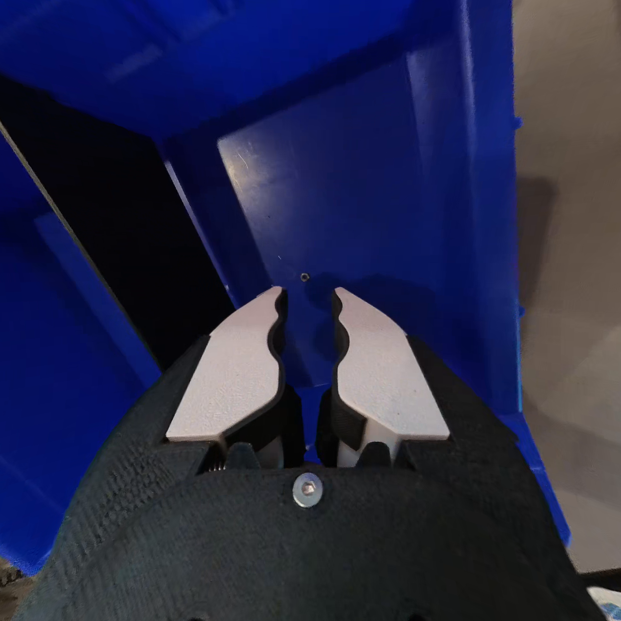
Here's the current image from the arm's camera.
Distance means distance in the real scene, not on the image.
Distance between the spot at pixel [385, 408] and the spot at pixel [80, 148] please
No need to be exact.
roughly 0.14 m
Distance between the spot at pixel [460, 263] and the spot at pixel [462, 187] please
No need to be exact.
roughly 0.03 m
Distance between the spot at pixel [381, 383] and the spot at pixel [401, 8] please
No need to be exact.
roughly 0.14 m
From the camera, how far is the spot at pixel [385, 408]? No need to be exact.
roughly 0.07 m
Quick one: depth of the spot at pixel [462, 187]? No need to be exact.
roughly 0.11 m
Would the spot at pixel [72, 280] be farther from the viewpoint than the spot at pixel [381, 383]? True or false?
true
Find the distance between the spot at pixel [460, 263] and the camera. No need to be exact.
roughly 0.12 m
